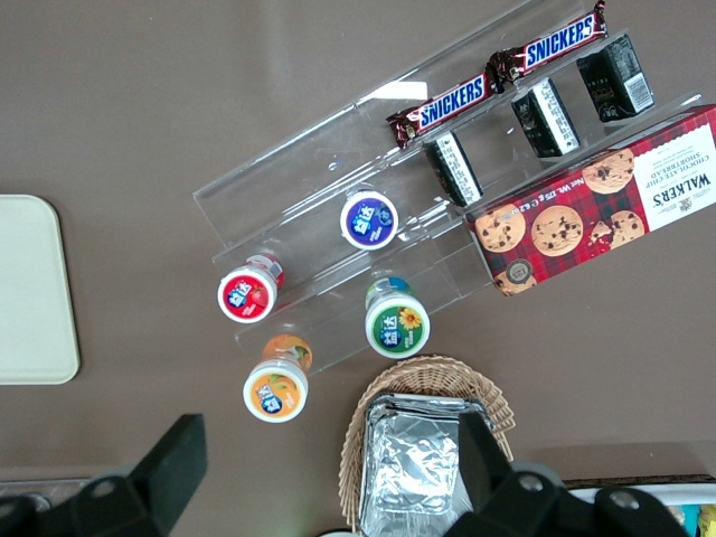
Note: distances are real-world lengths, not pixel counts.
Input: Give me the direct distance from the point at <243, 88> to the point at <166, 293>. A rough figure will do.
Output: Around 286 mm.
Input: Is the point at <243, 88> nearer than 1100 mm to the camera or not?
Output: yep
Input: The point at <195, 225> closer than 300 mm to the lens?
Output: nope
